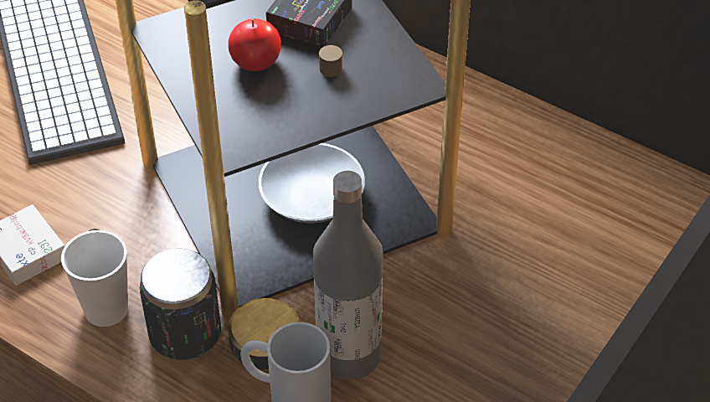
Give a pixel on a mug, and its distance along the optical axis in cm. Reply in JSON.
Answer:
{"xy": [295, 356], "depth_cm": 155.8}

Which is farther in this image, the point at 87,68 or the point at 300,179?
the point at 87,68

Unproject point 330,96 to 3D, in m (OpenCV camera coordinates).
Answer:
(-0.028, -0.119, 1.554)

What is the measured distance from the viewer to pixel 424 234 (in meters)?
1.726

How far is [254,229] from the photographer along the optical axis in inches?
68.23

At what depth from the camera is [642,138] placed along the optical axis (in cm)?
183.1

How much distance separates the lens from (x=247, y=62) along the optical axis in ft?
5.088

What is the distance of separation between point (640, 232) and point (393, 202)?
0.319m

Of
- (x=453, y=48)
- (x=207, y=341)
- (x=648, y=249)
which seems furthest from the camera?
(x=648, y=249)

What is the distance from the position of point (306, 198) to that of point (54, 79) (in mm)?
422

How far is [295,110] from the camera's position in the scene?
153.8 cm

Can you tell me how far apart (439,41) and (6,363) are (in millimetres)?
1007

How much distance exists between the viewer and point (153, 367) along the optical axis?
159.9cm

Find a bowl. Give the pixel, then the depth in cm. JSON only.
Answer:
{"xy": [306, 182], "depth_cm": 178.1}

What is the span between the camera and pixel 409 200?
5.790ft

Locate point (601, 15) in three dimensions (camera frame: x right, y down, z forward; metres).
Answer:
(0.314, -0.236, 1.734)

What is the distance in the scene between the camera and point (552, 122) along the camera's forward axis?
1.868m

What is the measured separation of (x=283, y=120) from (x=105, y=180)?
373mm

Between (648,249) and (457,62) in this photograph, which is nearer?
(457,62)
